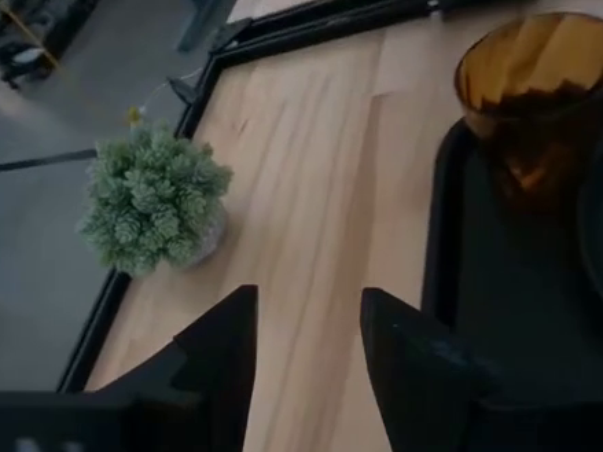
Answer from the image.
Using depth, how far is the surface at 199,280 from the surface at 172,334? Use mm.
59 mm

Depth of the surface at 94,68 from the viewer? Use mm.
3222 mm

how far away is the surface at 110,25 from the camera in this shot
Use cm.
353.3 cm

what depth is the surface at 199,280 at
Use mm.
448 mm

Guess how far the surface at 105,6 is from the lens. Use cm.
385.2 cm

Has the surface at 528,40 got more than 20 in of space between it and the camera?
No

